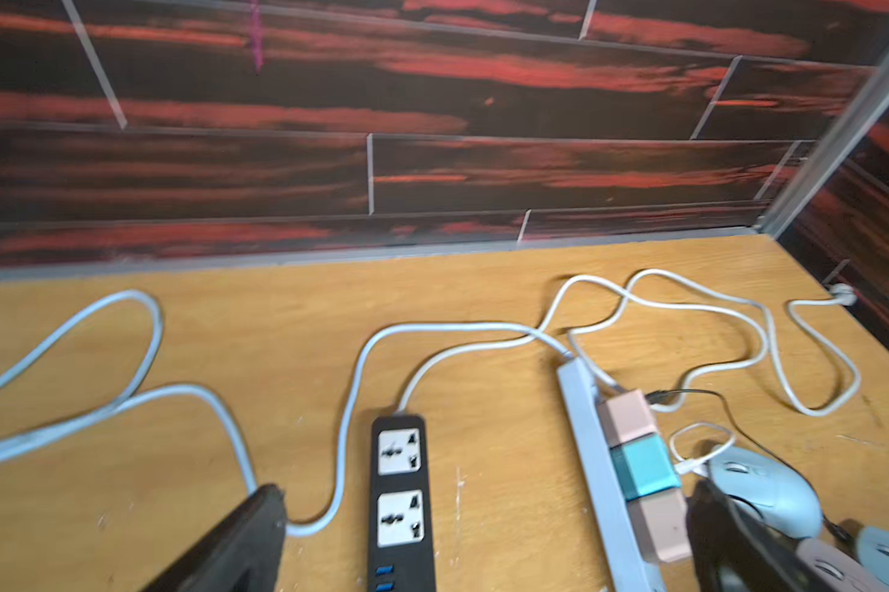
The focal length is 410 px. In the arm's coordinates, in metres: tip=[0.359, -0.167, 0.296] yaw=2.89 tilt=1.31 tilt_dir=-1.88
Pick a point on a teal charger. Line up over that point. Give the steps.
Teal charger: pixel (643, 466)
Spot straight below the gripper: below the picture
Error right in the picture ≈ 0.177 m
Error up in the picture ≈ 0.111 m
Picture right, in the arm's axes = (cos(yaw), sin(yaw)) = (cos(2.89), sin(2.89)) = (-0.969, 0.249)
Picture up, in the arm's axes = (-sin(yaw), cos(yaw)) = (-0.249, -0.969)
Move = error right · picture right + error up · picture up = 0.177 · (-0.969, 0.249) + 0.111 · (-0.249, -0.969) = (-0.199, -0.063) m
Goal = tip + move = (0.359, -0.167) + (-0.199, -0.063) = (0.160, -0.230) m
Length of the move = √((-0.199)² + (-0.063)²) = 0.209 m
Lined up to begin with (within 0.02 m)? 0.209 ≥ 0.02, so no
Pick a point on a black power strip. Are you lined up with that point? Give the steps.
Black power strip: pixel (400, 525)
Spot straight below the gripper: below the picture
Error right in the picture ≈ -0.014 m
Error up in the picture ≈ 0.072 m
Picture right, in the arm's axes = (cos(yaw), sin(yaw)) = (cos(2.89), sin(2.89)) = (-0.969, 0.249)
Picture up, in the arm's axes = (-sin(yaw), cos(yaw)) = (-0.249, -0.969)
Move = error right · picture right + error up · picture up = -0.014 · (-0.969, 0.249) + 0.072 · (-0.249, -0.969) = (-0.004, -0.073) m
Goal = tip + move = (0.359, -0.167) + (-0.004, -0.073) = (0.355, -0.240) m
Length of the move = √((-0.004)² + (-0.073)²) = 0.073 m
Lined up (within 0.02 m)? 0.073 ≥ 0.02, so no
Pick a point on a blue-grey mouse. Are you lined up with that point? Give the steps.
Blue-grey mouse: pixel (763, 488)
Spot straight below the gripper: below the picture
Error right in the picture ≈ 0.312 m
Error up in the picture ≈ 0.114 m
Picture right, in the arm's axes = (cos(yaw), sin(yaw)) = (cos(2.89), sin(2.89)) = (-0.969, 0.249)
Picture up, in the arm's axes = (-sin(yaw), cos(yaw)) = (-0.249, -0.969)
Move = error right · picture right + error up · picture up = 0.312 · (-0.969, 0.249) + 0.114 · (-0.249, -0.969) = (-0.331, -0.033) m
Goal = tip + move = (0.359, -0.167) + (-0.331, -0.033) = (0.028, -0.200) m
Length of the move = √((-0.331)² + (-0.033)²) = 0.333 m
Lined up (within 0.02 m)? 0.333 ≥ 0.02, so no
